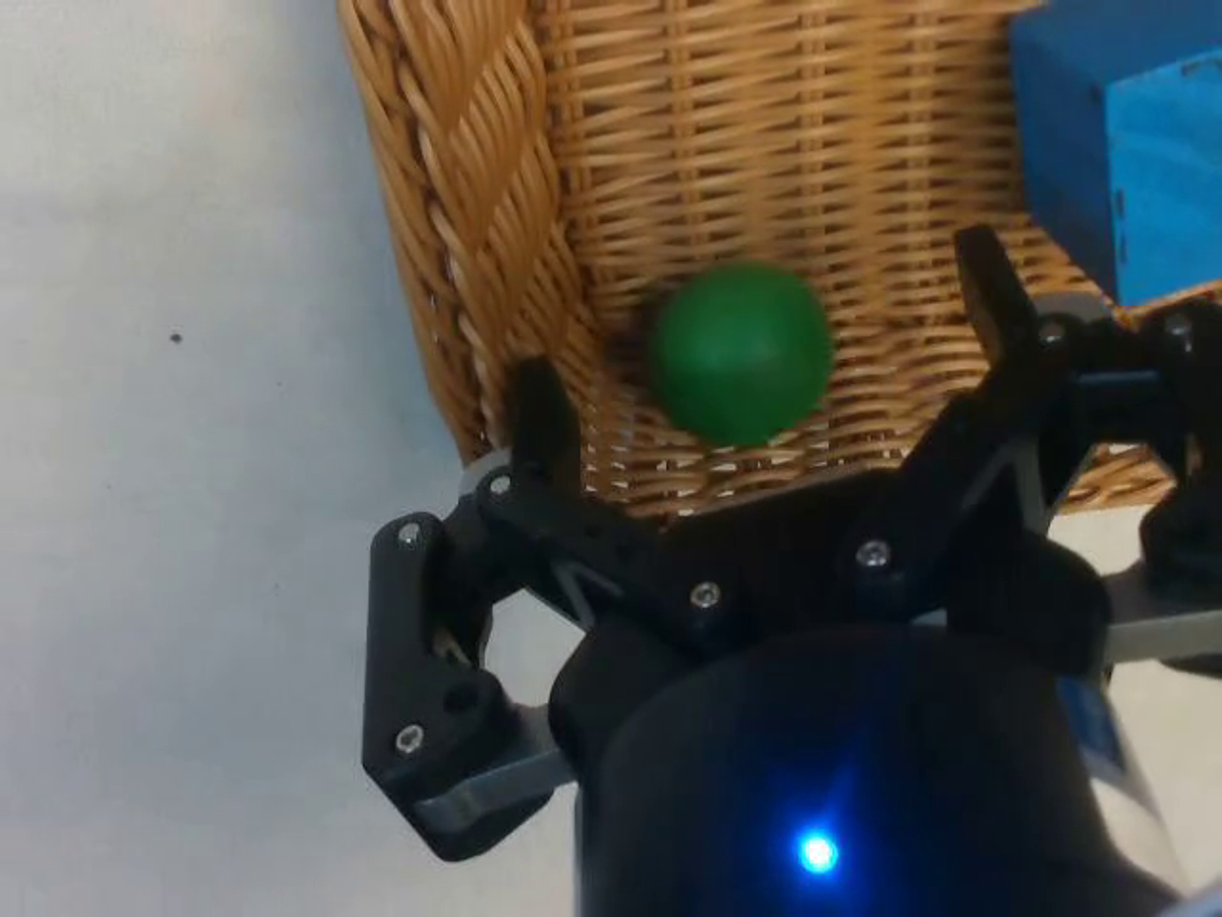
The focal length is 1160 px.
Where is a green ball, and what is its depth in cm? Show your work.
Position in the image: (739, 354)
Endpoints: (646, 355), (833, 355)
Size in pixels = 833 − 646 = 187 px
Physical size ≈ 4.4 cm
Distance = focal length × physical size ÷ size in pixels = 1160 × 4.4 ÷ 187 = 27.3 cm
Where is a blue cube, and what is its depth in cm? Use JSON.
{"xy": [1127, 148], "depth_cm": 22.2}
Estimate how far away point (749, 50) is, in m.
0.257
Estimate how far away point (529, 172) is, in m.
0.257
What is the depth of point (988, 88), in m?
0.266
